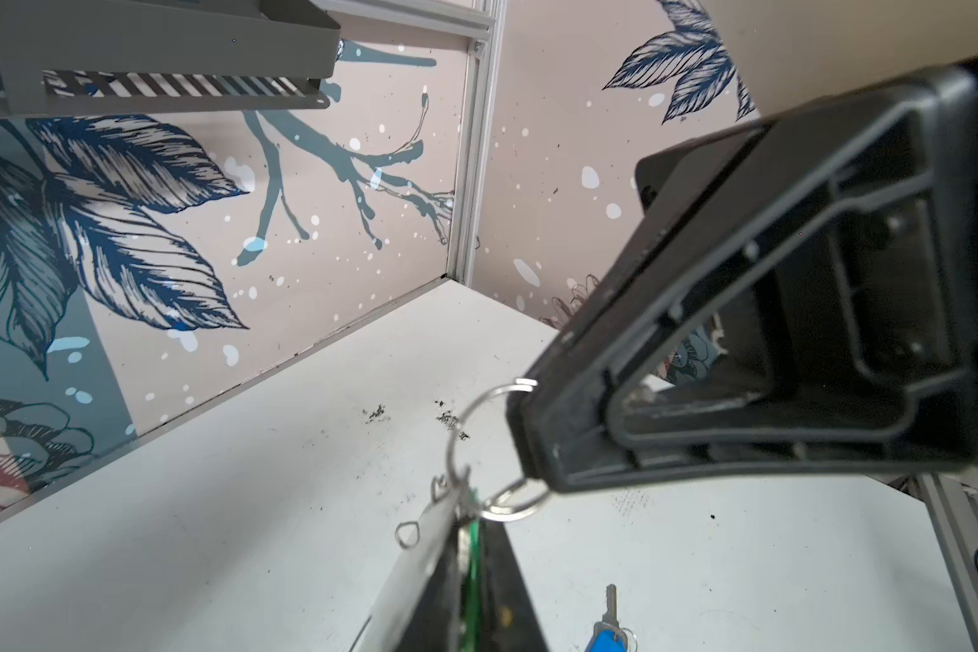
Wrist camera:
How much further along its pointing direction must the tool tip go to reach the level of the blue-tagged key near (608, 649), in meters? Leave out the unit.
0.113
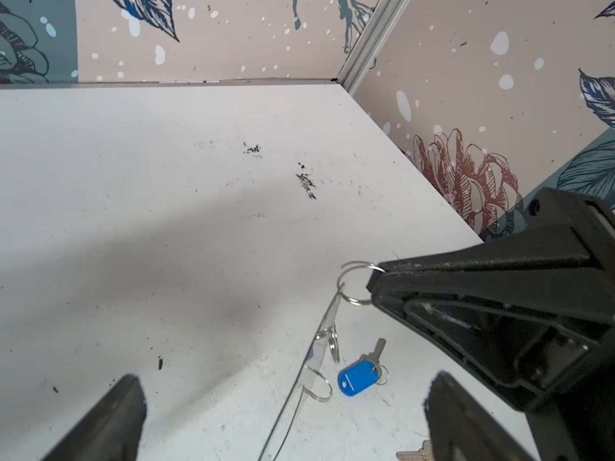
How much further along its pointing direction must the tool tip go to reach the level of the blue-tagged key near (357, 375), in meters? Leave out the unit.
0.177
